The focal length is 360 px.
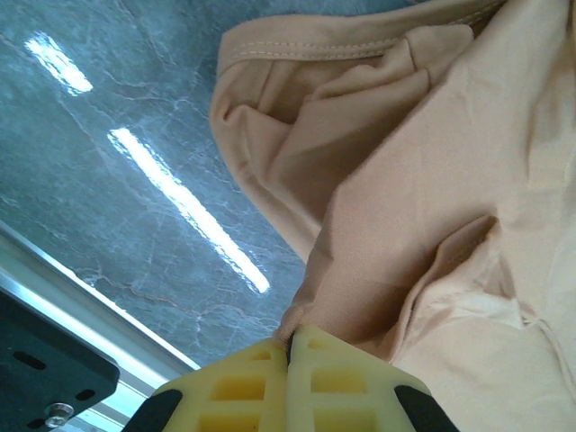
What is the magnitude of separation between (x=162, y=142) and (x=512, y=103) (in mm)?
135

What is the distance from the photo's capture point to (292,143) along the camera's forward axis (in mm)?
123

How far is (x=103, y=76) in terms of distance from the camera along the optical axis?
0.119 meters

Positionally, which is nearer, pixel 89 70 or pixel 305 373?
pixel 305 373

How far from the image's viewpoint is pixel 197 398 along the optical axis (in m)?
0.061

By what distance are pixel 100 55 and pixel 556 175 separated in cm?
18.8

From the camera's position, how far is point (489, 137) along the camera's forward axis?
138mm

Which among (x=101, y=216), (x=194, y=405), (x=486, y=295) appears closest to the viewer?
(x=194, y=405)

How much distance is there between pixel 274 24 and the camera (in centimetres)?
11.5

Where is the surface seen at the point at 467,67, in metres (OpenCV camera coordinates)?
(0.064, -0.053, 0.123)

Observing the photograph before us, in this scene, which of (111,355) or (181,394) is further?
(111,355)

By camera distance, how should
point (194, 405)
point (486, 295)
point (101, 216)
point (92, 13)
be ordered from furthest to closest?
point (486, 295)
point (101, 216)
point (92, 13)
point (194, 405)

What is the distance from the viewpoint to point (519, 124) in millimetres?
141

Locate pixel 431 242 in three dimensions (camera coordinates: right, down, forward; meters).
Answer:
(0.062, 0.011, 0.148)

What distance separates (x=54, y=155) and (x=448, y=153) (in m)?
0.148

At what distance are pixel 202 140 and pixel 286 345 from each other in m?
0.086

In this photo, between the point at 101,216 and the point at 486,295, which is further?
the point at 486,295

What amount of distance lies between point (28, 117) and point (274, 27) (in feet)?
0.297

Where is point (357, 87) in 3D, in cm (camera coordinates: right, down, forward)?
(2.6, -4.6, 12.4)

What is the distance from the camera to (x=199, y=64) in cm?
12.2

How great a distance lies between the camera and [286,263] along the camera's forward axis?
0.171 metres

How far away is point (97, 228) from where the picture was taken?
0.483 ft

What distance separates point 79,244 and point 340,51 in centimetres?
13.0
